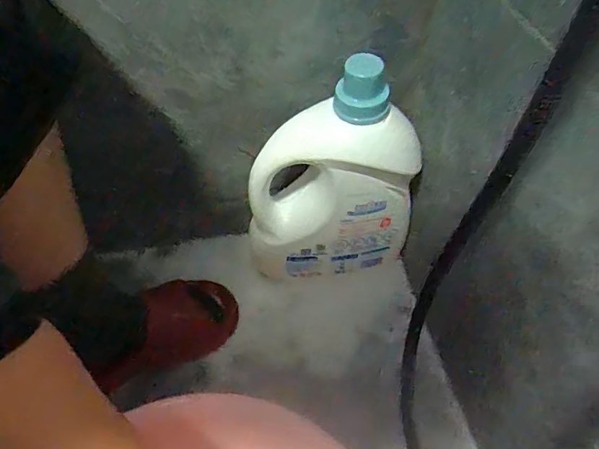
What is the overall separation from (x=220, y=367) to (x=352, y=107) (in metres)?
0.357

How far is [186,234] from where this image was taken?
0.670 m

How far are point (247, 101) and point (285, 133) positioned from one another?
0.194 ft

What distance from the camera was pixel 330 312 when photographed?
628 mm

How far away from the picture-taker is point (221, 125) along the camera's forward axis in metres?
0.559

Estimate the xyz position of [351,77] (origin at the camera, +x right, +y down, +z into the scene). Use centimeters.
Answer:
(5.1, -14.6, 46.7)

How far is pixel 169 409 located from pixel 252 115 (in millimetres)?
325

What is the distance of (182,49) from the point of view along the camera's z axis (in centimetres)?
48.1

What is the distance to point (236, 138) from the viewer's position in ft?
1.867

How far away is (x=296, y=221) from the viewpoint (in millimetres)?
575

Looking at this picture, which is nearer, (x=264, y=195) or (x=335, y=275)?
(x=264, y=195)

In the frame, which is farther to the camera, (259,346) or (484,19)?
(259,346)

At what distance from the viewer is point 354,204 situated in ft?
1.784

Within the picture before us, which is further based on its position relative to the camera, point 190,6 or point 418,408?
point 418,408

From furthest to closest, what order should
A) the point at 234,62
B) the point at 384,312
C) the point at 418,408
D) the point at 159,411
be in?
the point at 384,312
the point at 418,408
the point at 234,62
the point at 159,411

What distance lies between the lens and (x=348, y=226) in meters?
0.569

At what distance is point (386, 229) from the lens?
1.952 feet

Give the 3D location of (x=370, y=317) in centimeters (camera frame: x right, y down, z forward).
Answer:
(9.3, 12.2, 61.6)

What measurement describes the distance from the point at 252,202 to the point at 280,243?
6.3cm

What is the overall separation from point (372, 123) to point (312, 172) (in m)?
0.098

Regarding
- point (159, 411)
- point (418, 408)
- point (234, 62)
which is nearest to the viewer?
point (159, 411)

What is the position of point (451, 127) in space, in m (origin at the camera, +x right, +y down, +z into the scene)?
(0.161, -0.103, 0.500)

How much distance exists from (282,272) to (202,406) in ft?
0.815
